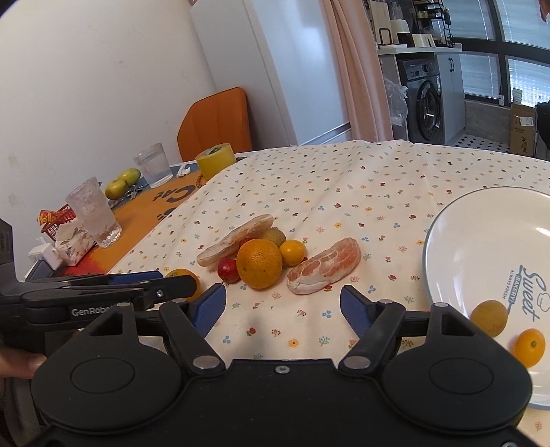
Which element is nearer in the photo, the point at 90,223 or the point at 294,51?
the point at 90,223

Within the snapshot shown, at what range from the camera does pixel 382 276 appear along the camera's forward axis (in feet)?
0.645

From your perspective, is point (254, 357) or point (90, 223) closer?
point (254, 357)

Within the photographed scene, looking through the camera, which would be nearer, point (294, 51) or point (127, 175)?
point (127, 175)

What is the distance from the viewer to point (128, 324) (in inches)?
2.67

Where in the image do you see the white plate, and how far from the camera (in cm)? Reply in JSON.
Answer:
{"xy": [481, 241], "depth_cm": 17.3}

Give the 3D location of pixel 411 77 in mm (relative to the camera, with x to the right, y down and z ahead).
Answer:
(782, -917, 1226)

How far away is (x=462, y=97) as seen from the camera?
175.5cm

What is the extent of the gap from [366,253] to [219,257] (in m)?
0.144

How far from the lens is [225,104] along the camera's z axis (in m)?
1.026

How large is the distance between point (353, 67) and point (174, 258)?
1.096 metres

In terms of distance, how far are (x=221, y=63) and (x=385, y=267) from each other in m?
1.204

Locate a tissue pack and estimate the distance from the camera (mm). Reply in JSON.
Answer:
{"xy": [73, 246], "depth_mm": 389}

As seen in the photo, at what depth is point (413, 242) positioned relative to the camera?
21.9cm

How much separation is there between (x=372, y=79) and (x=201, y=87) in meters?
0.854

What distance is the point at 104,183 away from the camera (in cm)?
100.9

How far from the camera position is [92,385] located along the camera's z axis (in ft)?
0.123

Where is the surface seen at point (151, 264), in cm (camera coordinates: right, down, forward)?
(-17.7, 4.9, 30.8)

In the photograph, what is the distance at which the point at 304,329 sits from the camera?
0.599 ft
